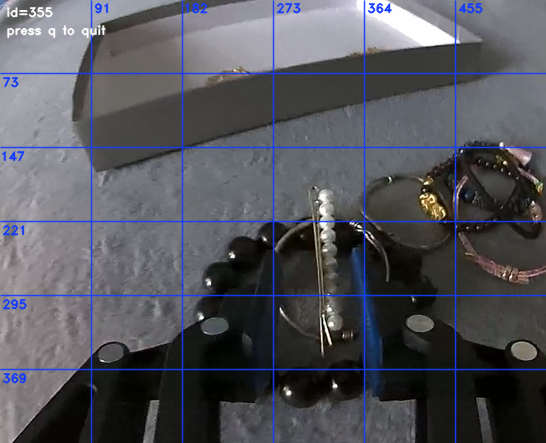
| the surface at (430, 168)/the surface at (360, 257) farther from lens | The surface at (430, 168). |
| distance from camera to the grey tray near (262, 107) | 18.8 centimeters. |
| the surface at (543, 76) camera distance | 24.5 centimeters. |
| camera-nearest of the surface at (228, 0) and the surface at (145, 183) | The surface at (145, 183). |
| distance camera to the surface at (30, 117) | 23.2 centimeters. |
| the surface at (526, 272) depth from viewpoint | 12.0 centimeters. |
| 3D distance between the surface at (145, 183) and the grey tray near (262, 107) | 7.8 centimeters. |
